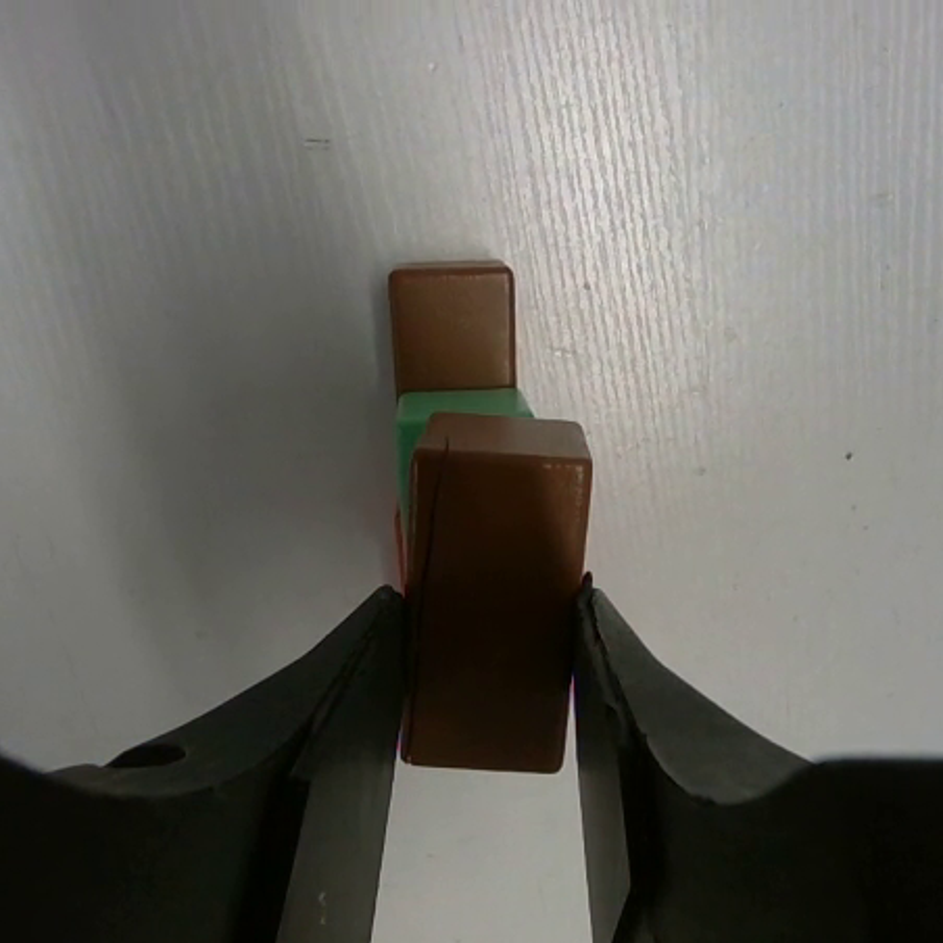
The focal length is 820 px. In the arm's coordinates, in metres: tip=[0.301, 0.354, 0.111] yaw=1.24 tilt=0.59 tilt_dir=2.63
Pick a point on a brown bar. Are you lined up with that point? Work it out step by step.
Brown bar: at (499, 485)
Spot straight below the gripper: (491, 603)
Gap right in the image ≈ 0.001 m
Gap up in the image ≈ 0.026 m
Image right, in the arm's axes = (cos(yaw), sin(yaw)) = (cos(1.24), sin(1.24)) = (0.325, 0.946)
Image up, in the arm's axes = (-sin(yaw), cos(yaw)) = (-0.946, 0.325)
Move = gap right × image right + gap up × image up = 0.001 × (0.325, 0.946) + 0.026 × (-0.946, 0.325) = (-0.024, 0.009) m
Target = tip + move = (0.301, 0.354) + (-0.024, 0.009) = (0.277, 0.363) m
Length of the move = √((-0.024)² + 0.009²) = 0.026 m
Lined up (within 0.02 m)? 0.026 ≥ 0.02, so no
